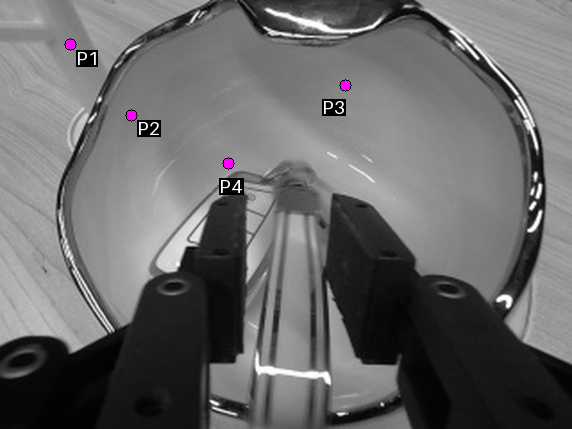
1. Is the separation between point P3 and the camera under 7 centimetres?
no
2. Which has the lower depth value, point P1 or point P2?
point P2
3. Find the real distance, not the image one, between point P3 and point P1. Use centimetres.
Roughly 12.6 centimetres in a straight line.
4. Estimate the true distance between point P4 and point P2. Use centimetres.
My estimate is 4.6 centimetres.
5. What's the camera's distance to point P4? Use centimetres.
Estimated at 16.4 centimetres.
